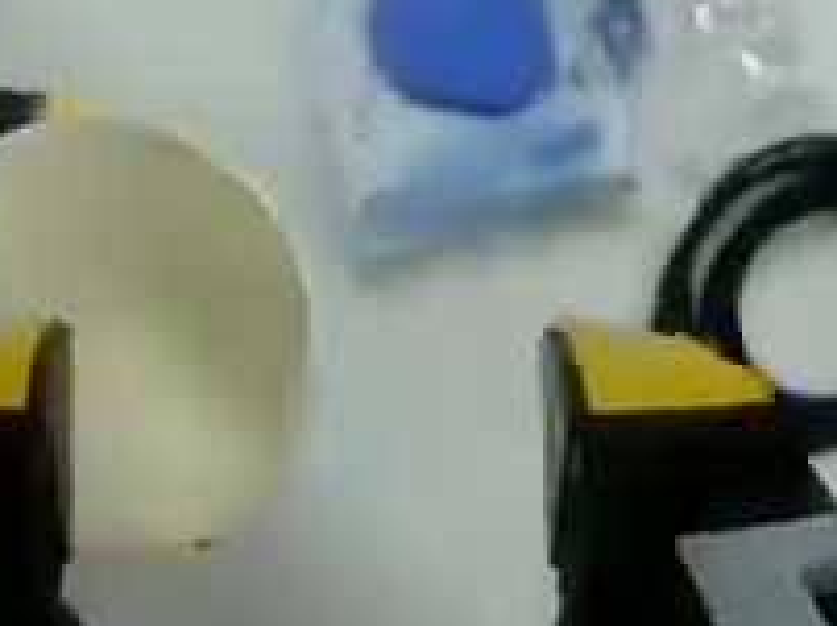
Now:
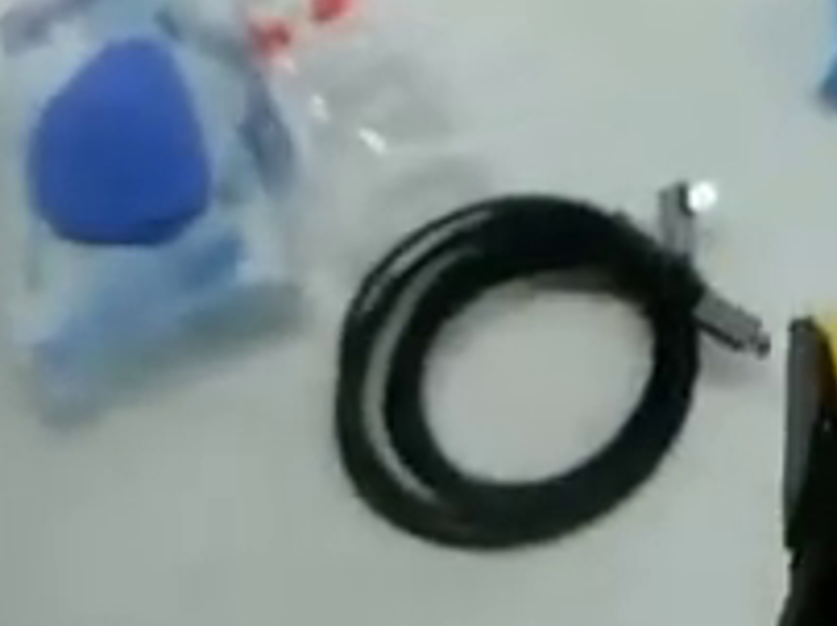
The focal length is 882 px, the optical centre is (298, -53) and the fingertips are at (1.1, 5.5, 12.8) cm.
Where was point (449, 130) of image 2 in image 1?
[797, 62]
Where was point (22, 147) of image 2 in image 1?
out of view
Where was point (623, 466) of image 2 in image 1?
out of view
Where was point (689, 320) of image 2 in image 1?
out of view
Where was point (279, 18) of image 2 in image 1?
out of view
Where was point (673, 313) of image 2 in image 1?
out of view
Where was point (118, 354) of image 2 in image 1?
[453, 215]
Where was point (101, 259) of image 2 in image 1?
[438, 121]
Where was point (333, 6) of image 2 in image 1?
out of view
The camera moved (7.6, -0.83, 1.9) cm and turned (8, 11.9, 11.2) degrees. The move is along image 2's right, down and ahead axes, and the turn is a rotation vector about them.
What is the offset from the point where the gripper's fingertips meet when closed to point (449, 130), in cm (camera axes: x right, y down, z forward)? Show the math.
Same point in image 1: (797, 62)
Lens distortion: too large to triangulate
Depth by eye ~ 26.3 cm
Right of the camera ~ 4.6 cm
Down from the camera ~ 5.6 cm
Offset = (right, down, depth) - fingertips = (4.6, 5.6, 26.3) - (1.1, 5.5, 12.8) = (3.5, 0.1, 13.5) cm
Between the fingers? no
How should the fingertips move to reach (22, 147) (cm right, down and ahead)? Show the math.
Same point in image 1: out of view, so can't triangulate
Depth by eye ~ 36.2 cm
Right of the camera ~ -11.9 cm
Down from the camera ~ 8.6 cm
Offset = (right, down, depth) - fingertips = (-11.9, 8.6, 36.2) - (1.1, 5.5, 12.8) = (-13.0, 3.1, 23.4) cm
Between the fingers? no
